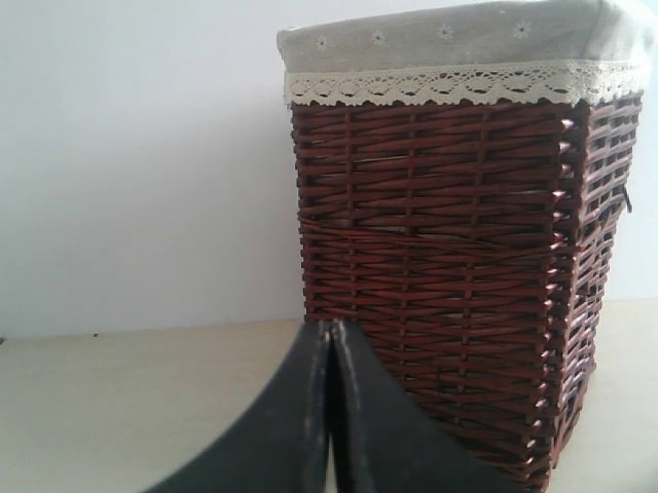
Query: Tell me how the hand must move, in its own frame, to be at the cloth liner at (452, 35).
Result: Right 0.08 m, up 0.07 m and forward 0.24 m
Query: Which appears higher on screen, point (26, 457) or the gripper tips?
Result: The gripper tips
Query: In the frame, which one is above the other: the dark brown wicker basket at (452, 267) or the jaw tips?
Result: The dark brown wicker basket at (452, 267)
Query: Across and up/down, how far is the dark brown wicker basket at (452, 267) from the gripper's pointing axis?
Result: Right 0.09 m and down 0.09 m
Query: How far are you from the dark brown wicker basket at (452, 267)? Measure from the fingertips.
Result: About 0.26 m
